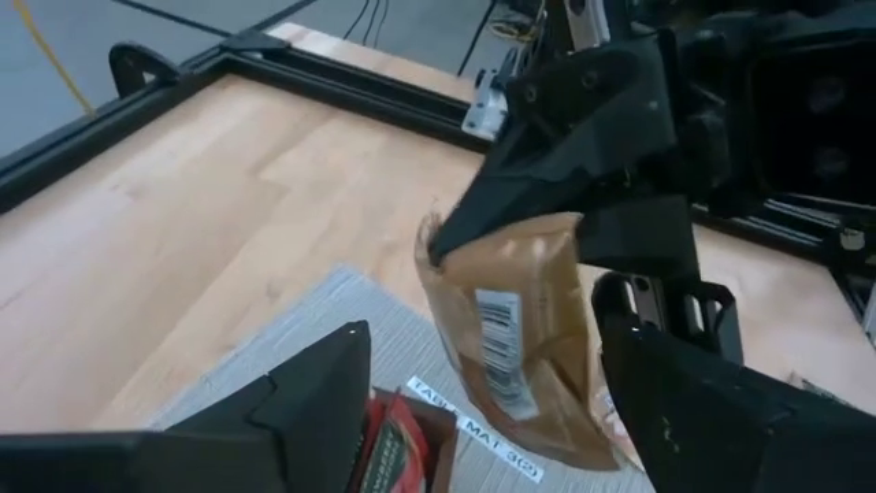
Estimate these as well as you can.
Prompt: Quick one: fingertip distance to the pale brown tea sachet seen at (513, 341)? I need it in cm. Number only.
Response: 0.9

